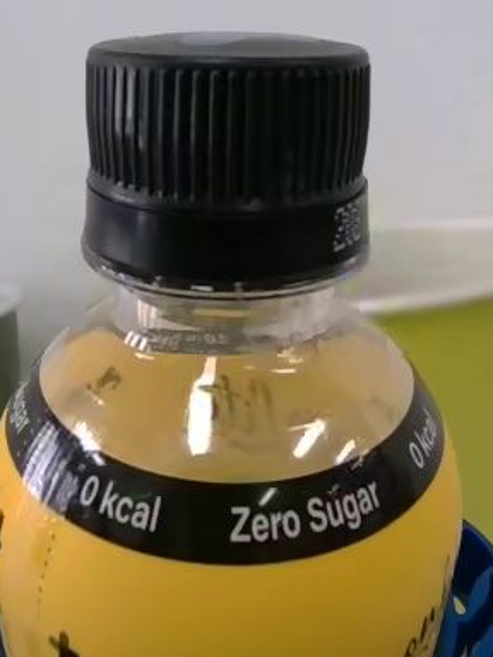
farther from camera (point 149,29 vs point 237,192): point 149,29
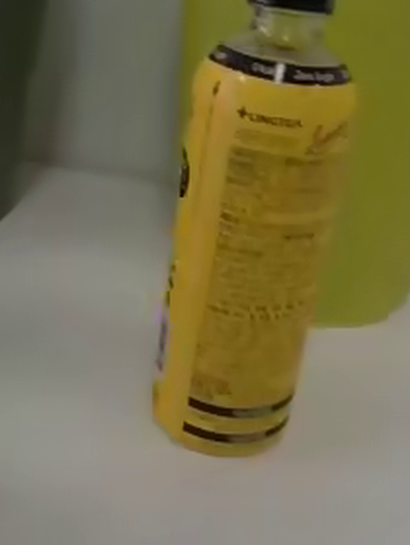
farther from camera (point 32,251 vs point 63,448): point 32,251
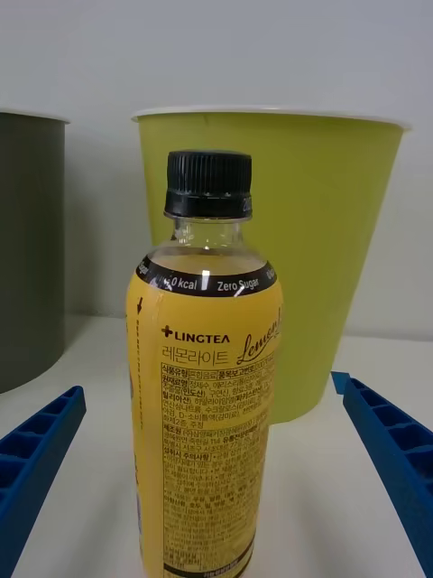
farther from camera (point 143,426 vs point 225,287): point 143,426
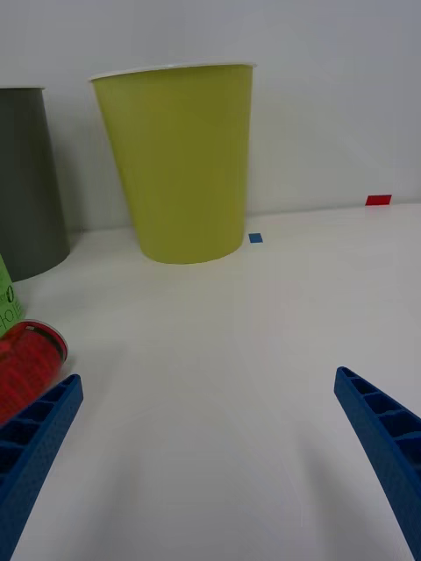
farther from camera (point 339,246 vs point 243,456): point 339,246
